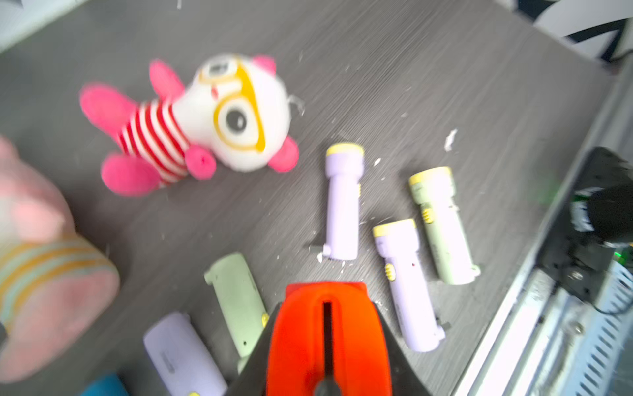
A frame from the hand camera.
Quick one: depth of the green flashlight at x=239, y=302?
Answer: 22.0 cm
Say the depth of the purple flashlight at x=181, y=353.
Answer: 19.7 cm
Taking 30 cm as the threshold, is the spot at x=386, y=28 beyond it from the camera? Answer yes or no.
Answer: yes
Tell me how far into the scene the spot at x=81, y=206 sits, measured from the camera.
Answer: 26.2 cm
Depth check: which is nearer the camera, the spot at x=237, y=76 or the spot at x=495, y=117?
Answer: the spot at x=237, y=76
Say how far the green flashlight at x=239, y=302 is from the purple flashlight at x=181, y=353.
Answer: 5.9 cm
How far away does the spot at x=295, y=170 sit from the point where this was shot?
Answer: 28.9 cm
